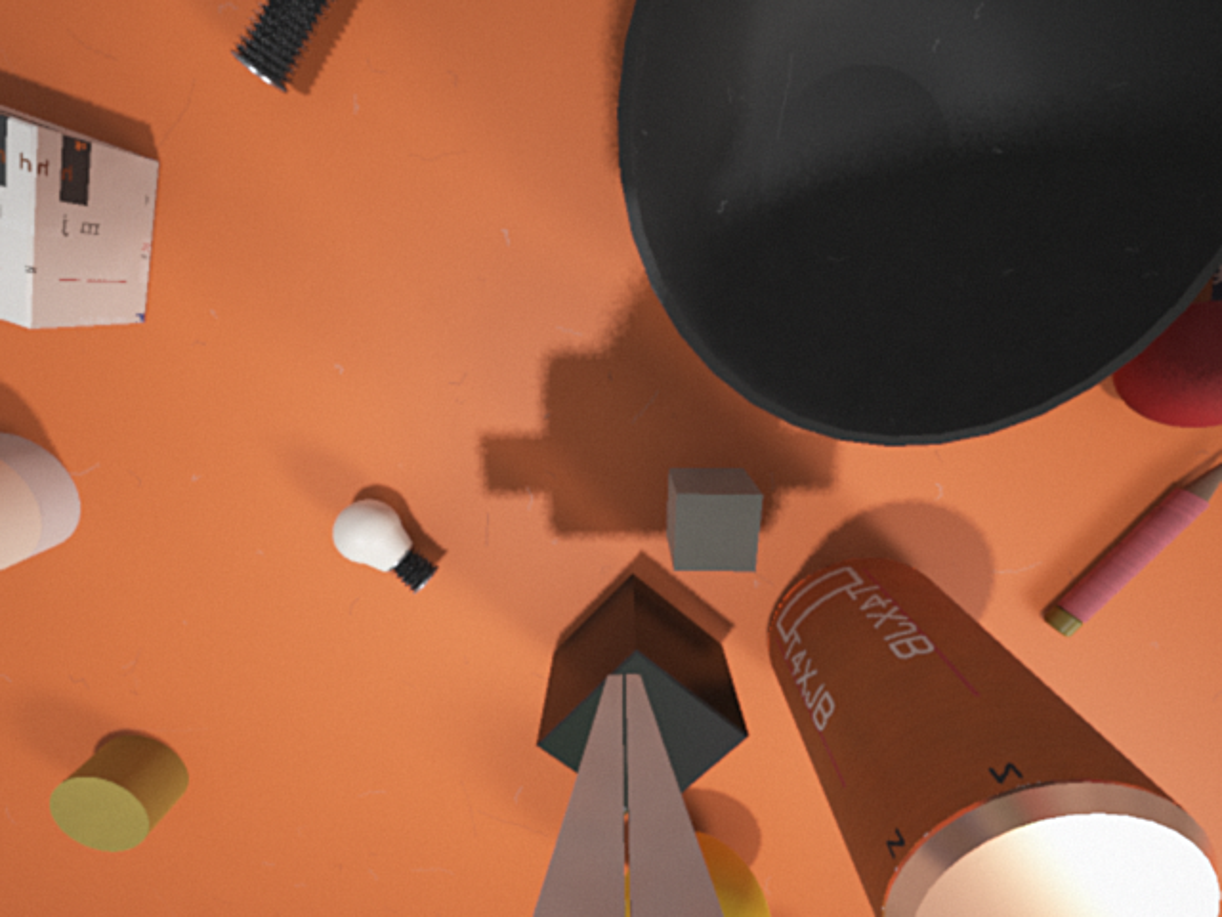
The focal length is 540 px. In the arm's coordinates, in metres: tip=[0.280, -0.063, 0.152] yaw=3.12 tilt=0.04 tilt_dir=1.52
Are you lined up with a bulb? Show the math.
Bulb: pixel (380, 543)
Where the gripper would land: (622, 559)
Offset right in the picture ≈ -0.087 m
Offset up in the picture ≈ 0.017 m
Picture right, in the arm's axes = (cos(yaw), sin(yaw)) = (cos(3.12), sin(3.12)) = (-1.000, 0.022)
Picture up, in the arm's axes = (-sin(yaw), cos(yaw)) = (-0.022, -1.000)
Move = offset right · picture right + offset up · picture up = -0.087 · (-1.000, 0.022) + 0.017 · (-0.022, -1.000) = (0.087, -0.019) m
New position = tip + move = (0.280, -0.063) + (0.087, -0.019) = (0.367, -0.082) m
Length of the move = √(0.087² + (-0.019)²) = 0.089 m
Lined up (within 0.02 m)? 0.089 ≥ 0.02, so no
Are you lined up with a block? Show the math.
Block: pixel (669, 677)
Where the gripper would land: (622, 559)
Offset right in the picture ≈ 0.014 m
Offset up in the picture ≈ -0.016 m
Picture right, in the arm's axes = (cos(yaw), sin(yaw)) = (cos(3.12), sin(3.12)) = (-1.000, 0.022)
Picture up, in the arm's axes = (-sin(yaw), cos(yaw)) = (-0.022, -1.000)
Move = offset right · picture right + offset up · picture up = 0.014 · (-1.000, 0.022) + (-0.016) · (-0.022, -1.000) = (-0.014, 0.016) m
New position = tip + move = (0.280, -0.063) + (-0.014, 0.016) = (0.266, -0.047) m
Length of the move = √((-0.014)² + 0.016²) = 0.021 m
Lined up (within 0.02 m)? 0.021 ≥ 0.02, so no
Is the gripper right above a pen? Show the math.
Pen: pixel (1133, 553)
Where the gripper would land: (622, 559)
Offset right in the picture ≈ 0.193 m
Offset up in the picture ≈ 0.006 m
Picture right, in the arm's axes = (cos(yaw), sin(yaw)) = (cos(3.12), sin(3.12)) = (-1.000, 0.022)
Picture up, in the arm's axes = (-sin(yaw), cos(yaw)) = (-0.022, -1.000)
Move = offset right · picture right + offset up · picture up = 0.193 · (-1.000, 0.022) + 0.006 · (-0.022, -1.000) = (-0.193, -0.002) m
New position = tip + move = (0.280, -0.063) + (-0.193, -0.002) = (0.087, -0.065) m
Length of the move = √((-0.193)² + (-0.002)²) = 0.193 m
Lined up (within 0.02 m)? 0.193 ≥ 0.02, so no
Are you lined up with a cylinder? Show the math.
Cylinder: pixel (119, 793)
Where the gripper would land: (622, 559)
Offset right in the picture ≈ -0.213 m
Offset up in the picture ≈ -0.096 m
Picture right, in the arm's axes = (cos(yaw), sin(yaw)) = (cos(3.12), sin(3.12)) = (-1.000, 0.022)
Picture up, in the arm's axes = (-sin(yaw), cos(yaw)) = (-0.022, -1.000)
Move = offset right · picture right + offset up · picture up = -0.213 · (-1.000, 0.022) + (-0.096) · (-0.022, -1.000) = (0.215, 0.091) m
New position = tip + move = (0.280, -0.063) + (0.215, 0.091) = (0.495, 0.028) m
Length of the move = √(0.215² + 0.091²) = 0.233 m
Lined up (within 0.02 m)? 0.233 ≥ 0.02, so no
